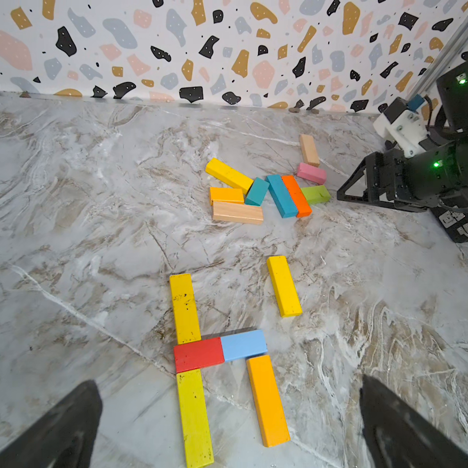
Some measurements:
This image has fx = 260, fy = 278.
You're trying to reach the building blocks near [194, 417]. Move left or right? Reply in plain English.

Relative to the gripper, the building blocks near [194, 417] is on the left.

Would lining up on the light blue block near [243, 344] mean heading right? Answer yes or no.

Yes.

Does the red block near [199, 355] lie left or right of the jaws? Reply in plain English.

With respect to the fingers, the red block near [199, 355] is located on the left.

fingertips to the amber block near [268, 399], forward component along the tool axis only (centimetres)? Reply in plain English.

In the pointing direction, the distance still to close between the jaws and the amber block near [268, 399] is 14.2 cm.

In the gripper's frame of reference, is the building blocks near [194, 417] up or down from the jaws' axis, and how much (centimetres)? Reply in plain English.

In gripper coordinates, the vertical correction needed to align with the building blocks near [194, 417] is 20.6 cm down.

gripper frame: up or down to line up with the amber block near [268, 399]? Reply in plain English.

For pointing at the amber block near [268, 399], the required vertical shift in the gripper's frame is down.

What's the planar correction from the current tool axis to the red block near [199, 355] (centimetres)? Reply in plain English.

To center the red block near [199, 355] on the tool axis, the gripper moves 3.7 cm to the left and 17.4 cm down.

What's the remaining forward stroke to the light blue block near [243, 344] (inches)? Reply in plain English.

The approach-axis offset between the TCP and the light blue block near [243, 344] is 7.4 in.

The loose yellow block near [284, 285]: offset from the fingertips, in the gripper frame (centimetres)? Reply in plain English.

Measured from the fingertips in the gripper's own frame, the loose yellow block near [284, 285] lies 8.5 cm to the right, 14.8 cm down and 26.9 cm forward.

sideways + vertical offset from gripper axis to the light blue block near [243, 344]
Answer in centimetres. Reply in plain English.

Aligning the claw with the light blue block near [243, 344] in gripper coordinates takes 1.9 cm to the right and 17.8 cm down.

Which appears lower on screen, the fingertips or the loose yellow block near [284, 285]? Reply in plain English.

The fingertips are lower in the photo.

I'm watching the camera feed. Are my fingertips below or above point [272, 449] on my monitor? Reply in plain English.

In the camera image, the fingertips are above point [272, 449].

